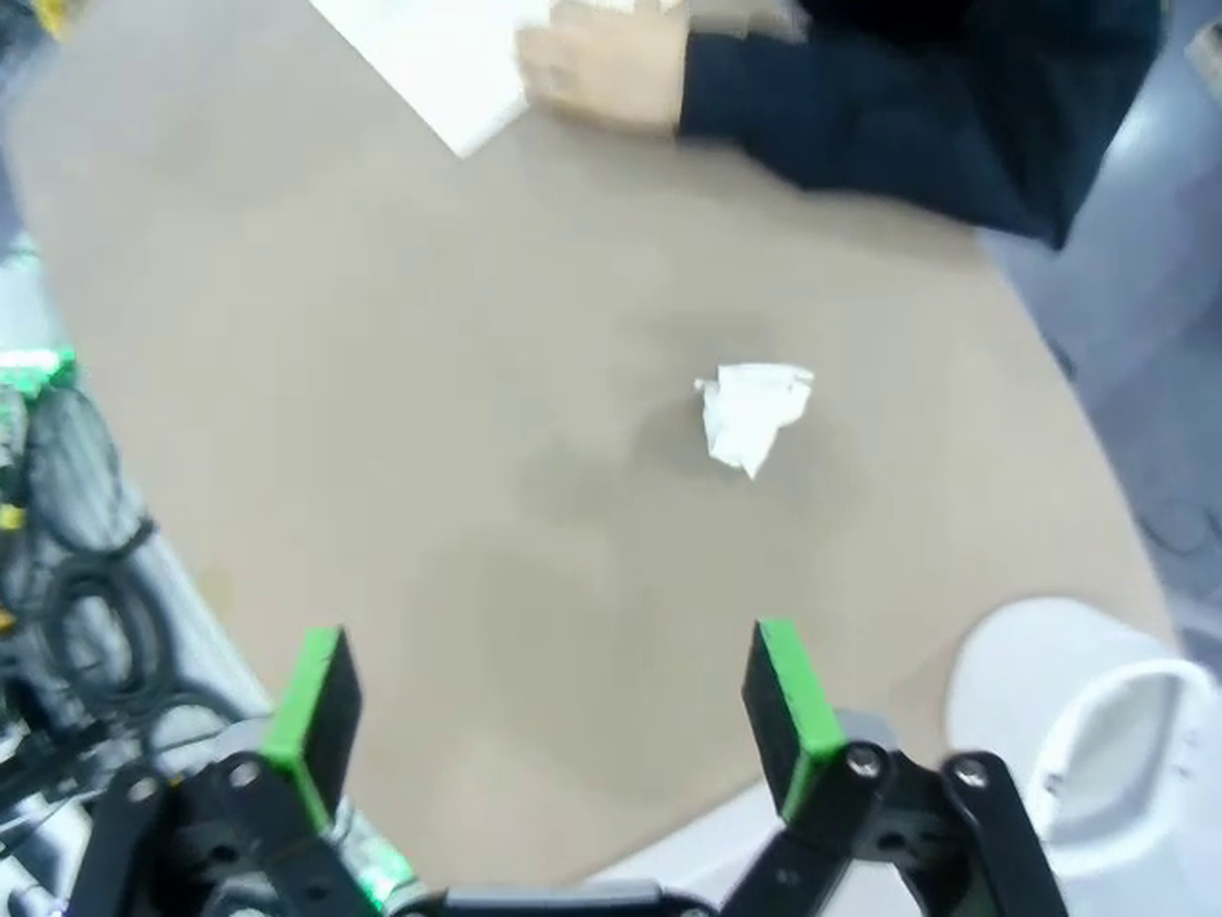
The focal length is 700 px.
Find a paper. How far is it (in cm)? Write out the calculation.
Pixel: (753, 400)
Edges: (717, 459), (766, 364)
Apparent size = sqrt((766 - 717)**2 + (459 - 364)**2) = 107 px
Physical size ~ 6.3 cm
Distance = focal length * physical size / apparent size = 700 * 6.3 / 107 = 41.2 cm
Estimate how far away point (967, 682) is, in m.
0.39
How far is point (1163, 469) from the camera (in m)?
1.21
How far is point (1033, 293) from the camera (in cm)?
121.0
